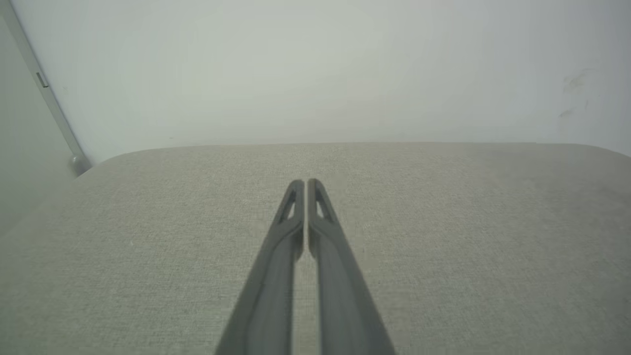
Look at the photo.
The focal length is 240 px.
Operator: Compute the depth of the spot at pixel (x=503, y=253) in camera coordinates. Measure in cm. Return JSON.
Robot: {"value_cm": 23.7}
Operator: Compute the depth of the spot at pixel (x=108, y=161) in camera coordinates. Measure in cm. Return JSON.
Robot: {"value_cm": 42.8}
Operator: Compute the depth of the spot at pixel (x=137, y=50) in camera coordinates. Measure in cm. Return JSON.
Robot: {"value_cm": 54.7}
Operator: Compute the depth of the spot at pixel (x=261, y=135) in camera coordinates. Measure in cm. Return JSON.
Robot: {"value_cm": 66.1}
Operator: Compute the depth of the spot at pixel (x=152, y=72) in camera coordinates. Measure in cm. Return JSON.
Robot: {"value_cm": 57.4}
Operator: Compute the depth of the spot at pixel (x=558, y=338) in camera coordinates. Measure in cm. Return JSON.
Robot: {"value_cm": 17.6}
